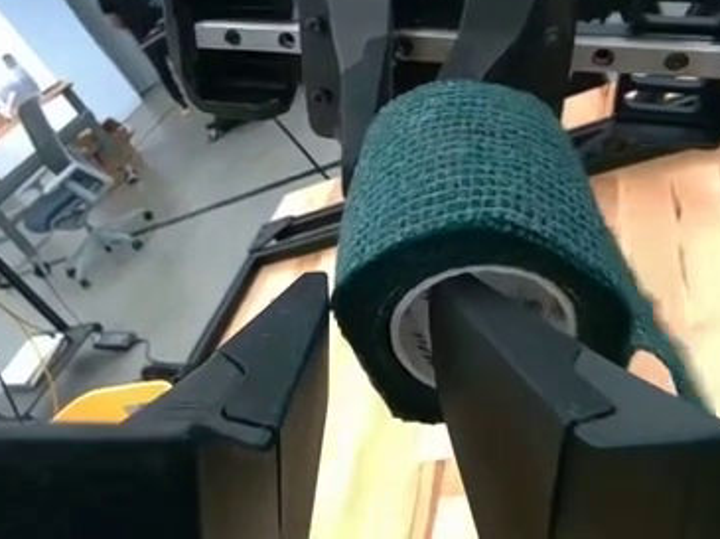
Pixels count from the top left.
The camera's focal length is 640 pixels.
Operator: Which way should I jog the tool to line it up with the roll seen at (468, 224), left or right? Answer in a sentence.
Robot: I'd say right.
Operator: How far does the roll seen at (468, 224) lie from the point of view of this shot? Tell me briefly.
Robot: Estimated at 0.098 meters.
Operator: Vertically, in the tool's frame, how far is it from the tool tip's line to the roll seen at (468, 224)? Tell me briefly.
Robot: Should be 0.017 meters up.
